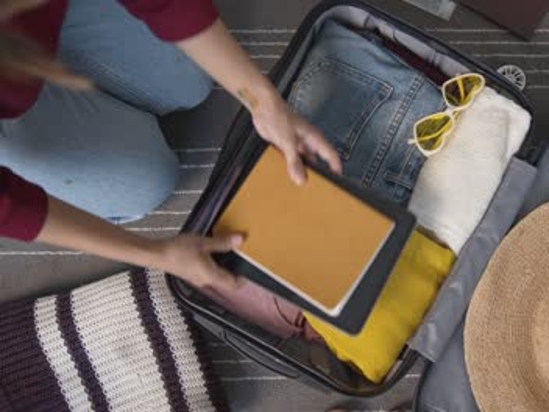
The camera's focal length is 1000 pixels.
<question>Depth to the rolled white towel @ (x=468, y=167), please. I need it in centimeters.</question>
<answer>146.4 centimeters</answer>
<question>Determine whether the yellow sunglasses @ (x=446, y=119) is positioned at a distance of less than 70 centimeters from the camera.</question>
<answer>no</answer>
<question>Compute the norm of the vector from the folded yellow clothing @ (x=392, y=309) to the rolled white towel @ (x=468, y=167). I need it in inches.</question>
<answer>9.3 inches</answer>
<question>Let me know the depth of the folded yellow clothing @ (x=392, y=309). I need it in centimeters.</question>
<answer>142.6 centimeters</answer>
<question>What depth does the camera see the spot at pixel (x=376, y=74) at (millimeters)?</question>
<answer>1519 millimeters</answer>
